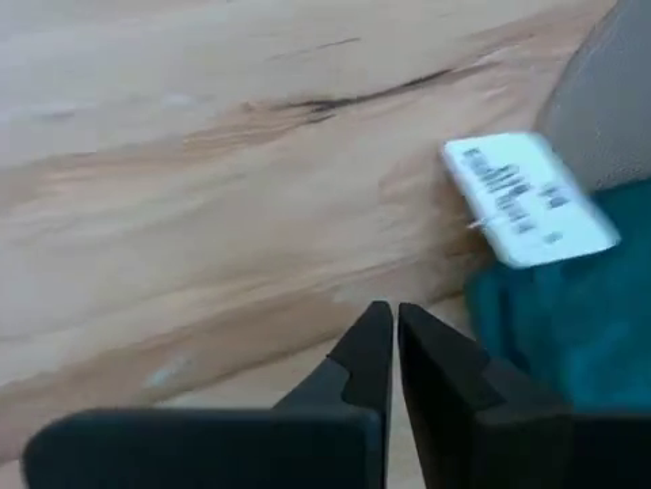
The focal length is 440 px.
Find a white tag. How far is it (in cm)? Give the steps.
Pixel: (529, 200)
Edge pixels: (473, 138), (568, 258)
Apparent size = √((568 - 473)² + (258 - 138)²) = 153 px
Actual size ≈ 4.9 cm
Distance = focal length × actual size / apparent size = 440 × 4.9 / 153 = 14.1 cm
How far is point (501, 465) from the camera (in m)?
0.05
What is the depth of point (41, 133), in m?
0.12
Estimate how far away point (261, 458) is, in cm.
3.5
